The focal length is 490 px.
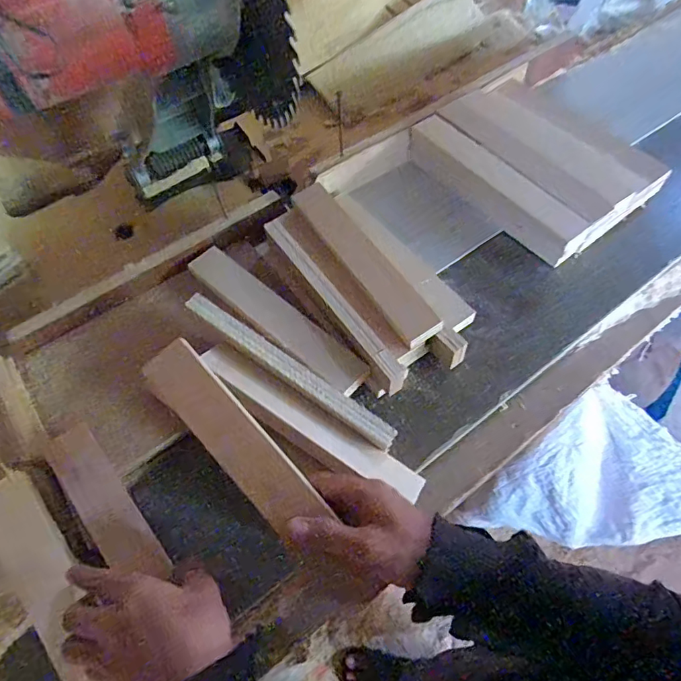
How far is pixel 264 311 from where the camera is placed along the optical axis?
20.47 inches

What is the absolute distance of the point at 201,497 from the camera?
45.9 cm

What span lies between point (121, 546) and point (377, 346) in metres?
0.282

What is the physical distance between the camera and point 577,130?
63.8 centimetres

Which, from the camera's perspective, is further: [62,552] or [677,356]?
[677,356]

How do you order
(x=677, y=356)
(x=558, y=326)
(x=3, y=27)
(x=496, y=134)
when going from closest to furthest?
(x=3, y=27), (x=558, y=326), (x=496, y=134), (x=677, y=356)

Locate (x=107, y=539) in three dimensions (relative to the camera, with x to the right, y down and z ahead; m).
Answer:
(-0.196, 0.167, 0.411)

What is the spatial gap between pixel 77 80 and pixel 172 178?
240mm

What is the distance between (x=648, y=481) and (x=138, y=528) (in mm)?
687

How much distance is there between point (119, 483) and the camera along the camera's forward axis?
443 mm

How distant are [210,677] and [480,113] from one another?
2.171 feet

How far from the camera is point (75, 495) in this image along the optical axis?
16.67 inches

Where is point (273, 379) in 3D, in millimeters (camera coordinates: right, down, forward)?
(-65, 38, 471)

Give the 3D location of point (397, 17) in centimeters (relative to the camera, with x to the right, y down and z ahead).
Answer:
(9.7, -55.2, 83.6)

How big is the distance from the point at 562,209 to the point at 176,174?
1.595 ft

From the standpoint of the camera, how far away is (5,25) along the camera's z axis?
371mm

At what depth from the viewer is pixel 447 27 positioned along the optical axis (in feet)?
2.689

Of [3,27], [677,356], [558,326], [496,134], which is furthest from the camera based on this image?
[677,356]

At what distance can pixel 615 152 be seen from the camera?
1.998 feet

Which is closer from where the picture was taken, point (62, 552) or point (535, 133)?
point (62, 552)

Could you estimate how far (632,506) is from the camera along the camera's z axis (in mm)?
790

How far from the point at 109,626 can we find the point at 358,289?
349 mm
